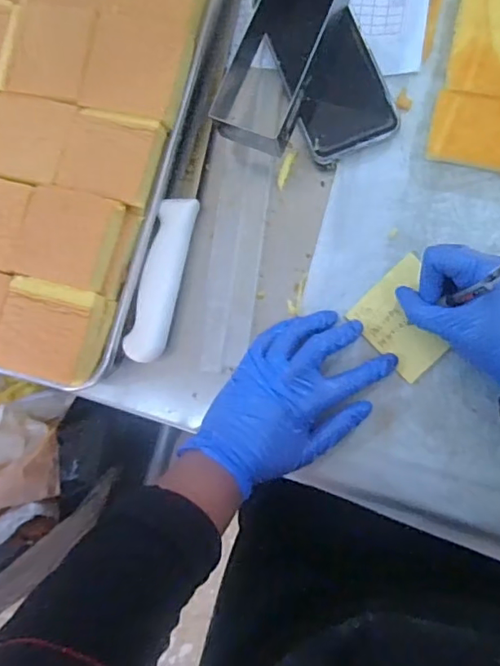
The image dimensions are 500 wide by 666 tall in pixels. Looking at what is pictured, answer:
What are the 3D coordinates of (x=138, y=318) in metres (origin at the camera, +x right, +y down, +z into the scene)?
(-0.091, -0.013, 0.441)

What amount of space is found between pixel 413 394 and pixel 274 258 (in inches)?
6.48

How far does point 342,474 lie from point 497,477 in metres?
0.119

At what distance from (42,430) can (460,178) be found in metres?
0.453

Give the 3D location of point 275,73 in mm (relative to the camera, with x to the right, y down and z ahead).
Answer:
(22, -226, 434)

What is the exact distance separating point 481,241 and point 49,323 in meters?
0.349

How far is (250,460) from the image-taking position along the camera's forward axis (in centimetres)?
40.0

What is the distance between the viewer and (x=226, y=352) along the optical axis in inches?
17.86

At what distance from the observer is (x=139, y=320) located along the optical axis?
0.442 metres

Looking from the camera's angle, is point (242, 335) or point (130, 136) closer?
point (130, 136)

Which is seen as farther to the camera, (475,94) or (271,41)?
(271,41)

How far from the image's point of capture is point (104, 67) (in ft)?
1.391

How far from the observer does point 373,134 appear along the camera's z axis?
41.8cm

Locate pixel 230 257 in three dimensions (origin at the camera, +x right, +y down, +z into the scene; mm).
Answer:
(-17, -67, 456)

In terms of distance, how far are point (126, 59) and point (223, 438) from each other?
316 millimetres

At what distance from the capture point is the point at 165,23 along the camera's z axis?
0.411 metres

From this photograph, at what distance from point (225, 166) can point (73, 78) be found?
5.63 inches

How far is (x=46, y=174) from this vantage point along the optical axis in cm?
42.2

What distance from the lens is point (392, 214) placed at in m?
0.421

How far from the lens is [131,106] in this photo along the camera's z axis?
41.3cm

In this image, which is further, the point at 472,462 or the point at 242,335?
the point at 242,335
